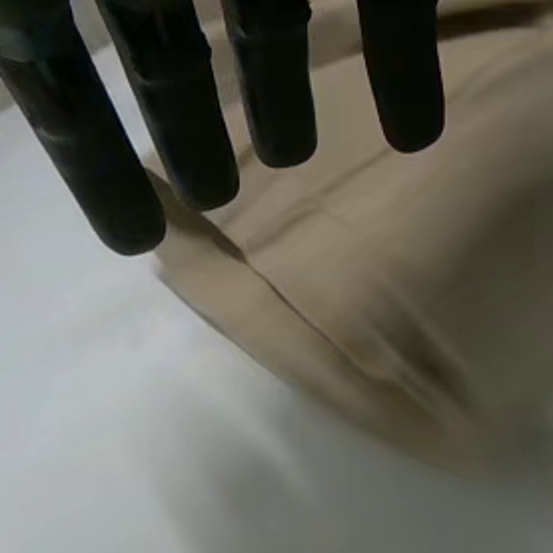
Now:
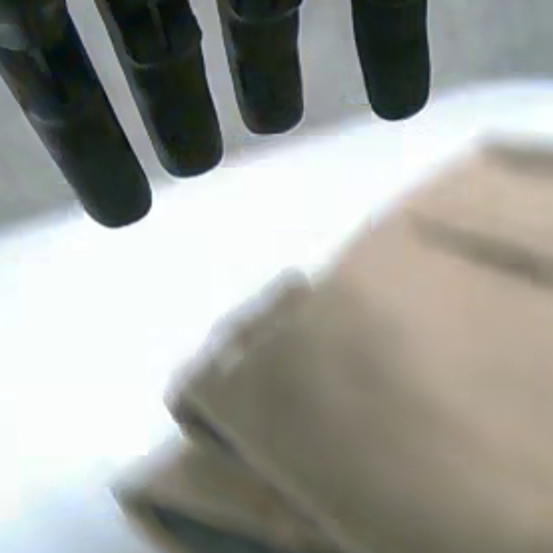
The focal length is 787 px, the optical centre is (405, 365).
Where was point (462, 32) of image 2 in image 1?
out of view
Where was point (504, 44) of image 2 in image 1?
out of view
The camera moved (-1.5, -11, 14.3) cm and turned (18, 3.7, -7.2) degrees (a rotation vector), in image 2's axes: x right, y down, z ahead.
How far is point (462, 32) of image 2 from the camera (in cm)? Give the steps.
Match in image 1: out of view, so can't triangulate
Estimated depth ≈ 84.6 cm
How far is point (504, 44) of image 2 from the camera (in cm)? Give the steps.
Match in image 1: out of view, so can't triangulate
Estimated depth ≈ 87.6 cm
